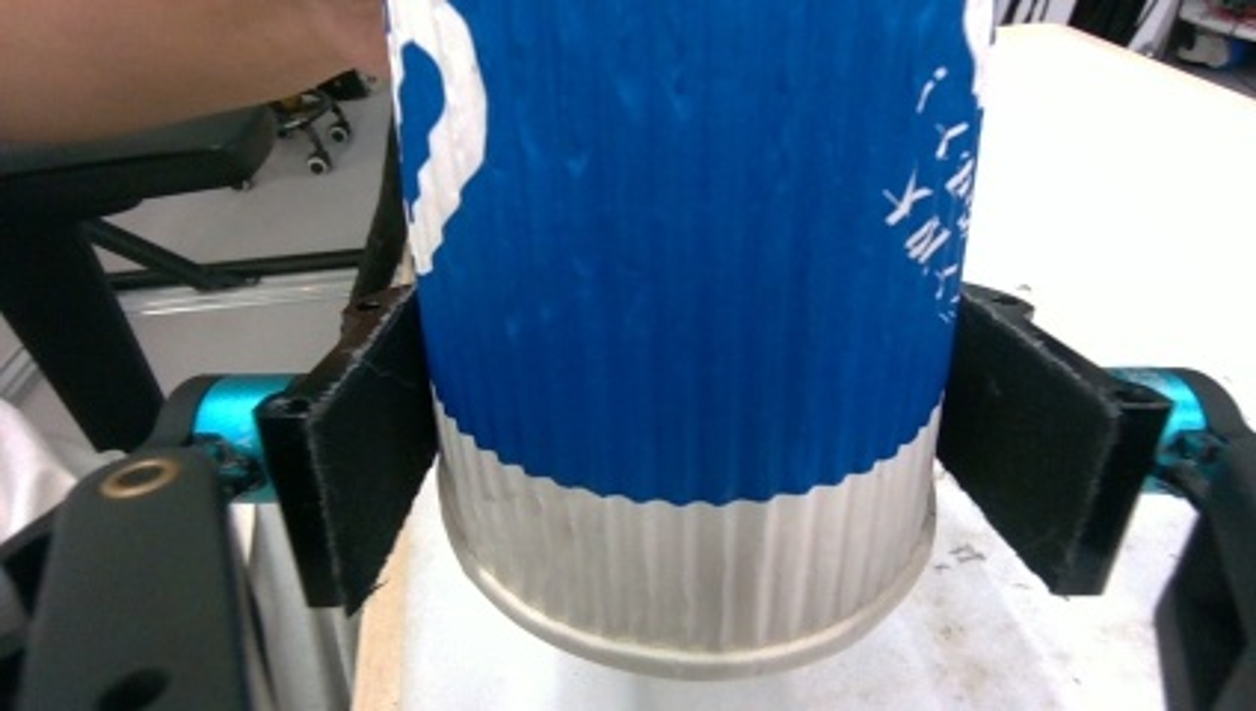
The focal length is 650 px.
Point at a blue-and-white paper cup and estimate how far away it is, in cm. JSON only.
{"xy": [691, 164], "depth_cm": 5.9}
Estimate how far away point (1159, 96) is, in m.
0.422
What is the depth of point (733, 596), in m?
0.079
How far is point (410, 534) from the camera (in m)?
0.200
